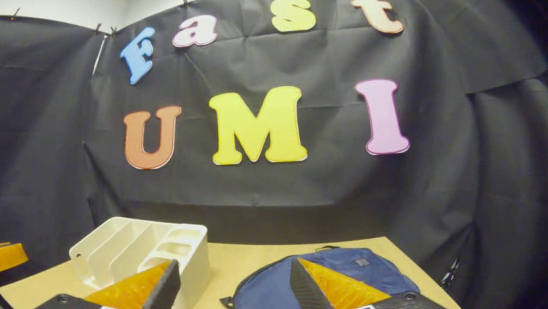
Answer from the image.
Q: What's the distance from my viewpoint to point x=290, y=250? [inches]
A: 31 inches
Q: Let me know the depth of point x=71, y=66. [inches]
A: 35 inches
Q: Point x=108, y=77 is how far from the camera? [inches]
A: 40 inches
